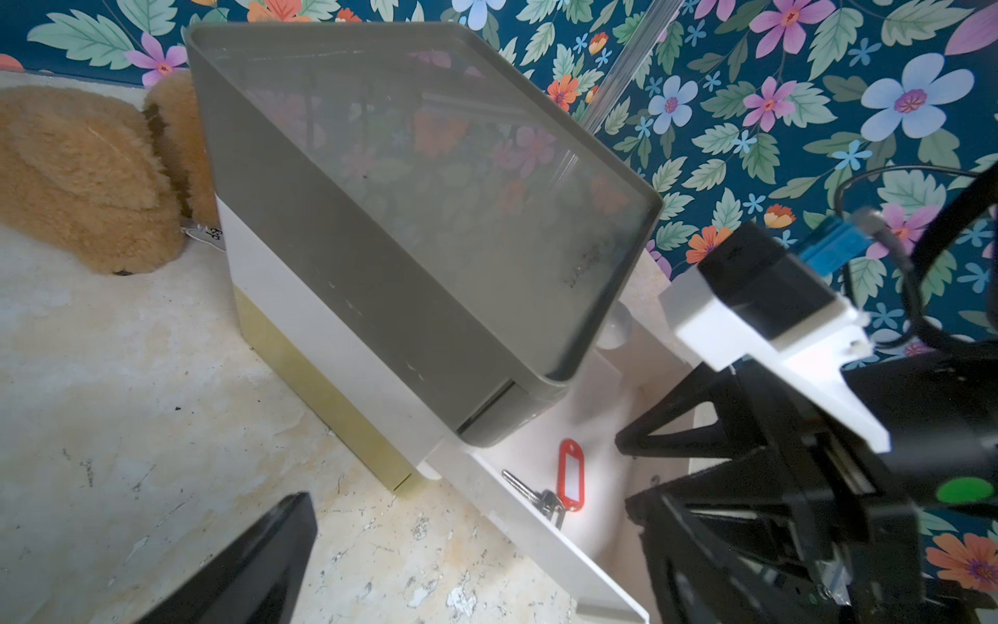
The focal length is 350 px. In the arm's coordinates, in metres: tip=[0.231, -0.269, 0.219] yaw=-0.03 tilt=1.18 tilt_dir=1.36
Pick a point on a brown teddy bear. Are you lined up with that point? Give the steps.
Brown teddy bear: at (105, 172)
Going straight down, the gripper lands at: (361, 572)
Gap right in the image: about -0.206 m
Gap up in the image: about 0.175 m
Image right, in the arm's axes = (cos(yaw), sin(yaw)) = (cos(-0.03), sin(-0.03)) = (1.000, -0.030)
Image up, in the arm's axes = (-sin(yaw), cos(yaw)) = (0.030, 1.000)
Move = gap right * image right + gap up * image up = -0.206 * (1.000, -0.030) + 0.175 * (0.030, 1.000) = (-0.201, 0.181) m
Target = tip + move = (0.231, -0.269) + (-0.201, 0.181) = (0.030, -0.088) m
Length of the move = sqrt((-0.201)^2 + 0.181^2) = 0.270 m
Lined up (within 0.02 m)? 0.270 >= 0.02, so no
